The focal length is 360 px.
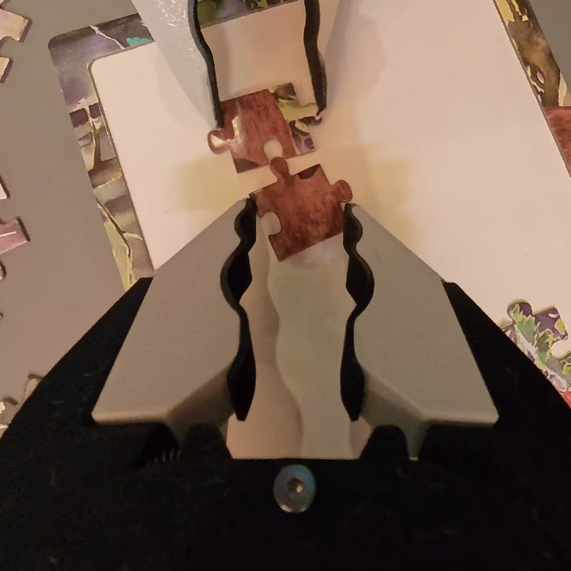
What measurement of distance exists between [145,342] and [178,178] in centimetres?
9.2

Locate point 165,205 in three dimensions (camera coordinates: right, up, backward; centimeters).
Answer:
(-5.0, 3.5, -15.0)

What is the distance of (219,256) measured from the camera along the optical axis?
0.337 feet

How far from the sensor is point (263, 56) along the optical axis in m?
0.150

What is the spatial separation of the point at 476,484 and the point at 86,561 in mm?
52

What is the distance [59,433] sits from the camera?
2.58 inches

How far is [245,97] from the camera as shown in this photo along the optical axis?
0.150 metres

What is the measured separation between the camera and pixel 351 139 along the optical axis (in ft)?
0.494

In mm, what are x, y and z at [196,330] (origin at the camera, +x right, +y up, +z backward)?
(-20, -9, -83)

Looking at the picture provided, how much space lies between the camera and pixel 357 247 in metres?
0.106

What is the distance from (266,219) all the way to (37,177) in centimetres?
9.6

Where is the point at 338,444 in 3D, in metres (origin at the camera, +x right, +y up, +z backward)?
(0.022, -0.062, -0.151)

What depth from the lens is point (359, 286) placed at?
0.342 ft

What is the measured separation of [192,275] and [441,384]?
0.066 meters

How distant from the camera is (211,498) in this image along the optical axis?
54mm

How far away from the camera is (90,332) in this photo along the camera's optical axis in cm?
8.3
